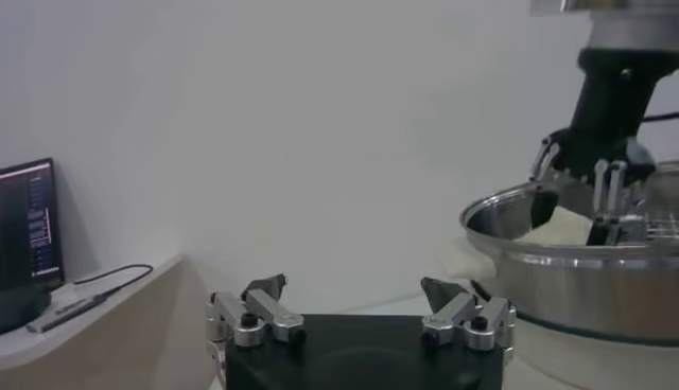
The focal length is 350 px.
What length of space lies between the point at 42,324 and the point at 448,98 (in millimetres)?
709

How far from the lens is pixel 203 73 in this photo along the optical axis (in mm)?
678

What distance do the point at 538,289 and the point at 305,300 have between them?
1.678ft

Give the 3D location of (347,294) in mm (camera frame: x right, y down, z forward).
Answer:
(13, 200, 713)

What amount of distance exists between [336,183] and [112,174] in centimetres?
46.4

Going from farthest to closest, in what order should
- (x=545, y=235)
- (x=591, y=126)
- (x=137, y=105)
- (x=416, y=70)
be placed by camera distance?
(x=137, y=105), (x=416, y=70), (x=545, y=235), (x=591, y=126)

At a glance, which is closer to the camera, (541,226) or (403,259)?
(541,226)

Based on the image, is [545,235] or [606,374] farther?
[545,235]

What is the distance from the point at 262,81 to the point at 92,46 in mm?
351

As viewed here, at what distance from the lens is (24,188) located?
0.705 metres

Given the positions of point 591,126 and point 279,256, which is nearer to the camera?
point 591,126

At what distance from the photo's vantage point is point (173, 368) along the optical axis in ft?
2.514

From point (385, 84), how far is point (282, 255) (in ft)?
1.289

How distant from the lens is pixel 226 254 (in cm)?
72.0

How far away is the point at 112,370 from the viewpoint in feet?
2.542

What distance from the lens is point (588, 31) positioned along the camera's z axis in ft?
2.013

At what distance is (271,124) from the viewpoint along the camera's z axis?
26.82 inches

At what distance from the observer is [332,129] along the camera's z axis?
2.211 ft

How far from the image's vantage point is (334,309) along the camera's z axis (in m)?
0.719

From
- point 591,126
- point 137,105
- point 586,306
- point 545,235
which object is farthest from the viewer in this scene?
point 137,105

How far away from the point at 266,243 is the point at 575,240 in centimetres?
52.7

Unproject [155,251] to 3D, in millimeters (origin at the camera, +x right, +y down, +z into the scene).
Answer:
(-390, 116, 728)

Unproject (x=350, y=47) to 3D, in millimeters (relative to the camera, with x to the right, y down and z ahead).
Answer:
(18, -279, 652)
